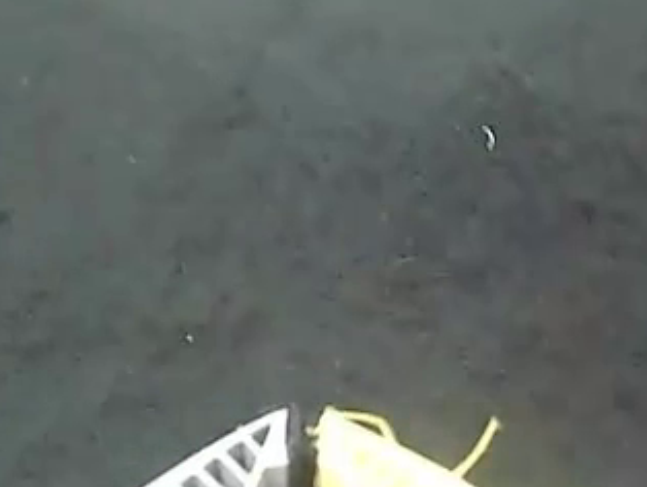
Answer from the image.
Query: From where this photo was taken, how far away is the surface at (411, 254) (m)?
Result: 0.25 meters
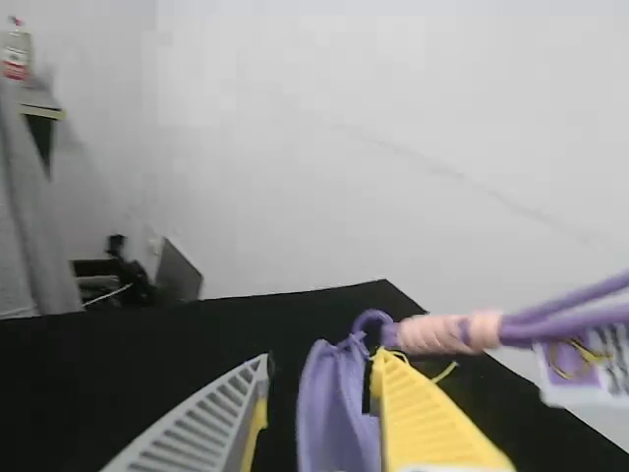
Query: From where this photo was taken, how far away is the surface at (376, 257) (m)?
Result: 0.88 meters
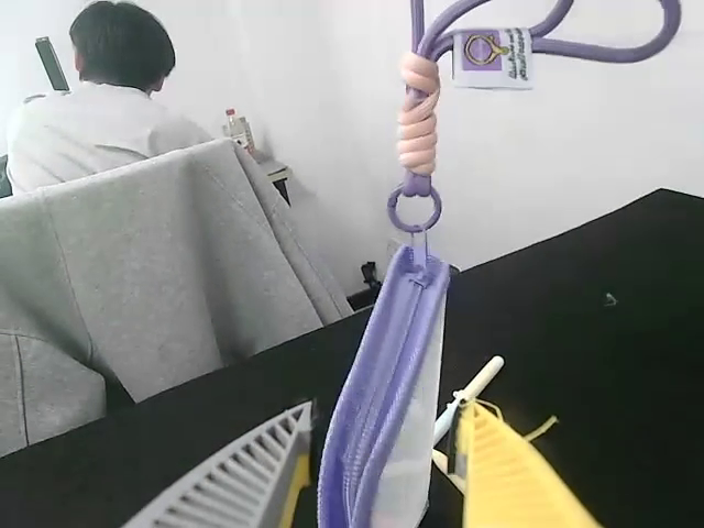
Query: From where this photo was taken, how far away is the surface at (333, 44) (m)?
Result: 1.76 meters
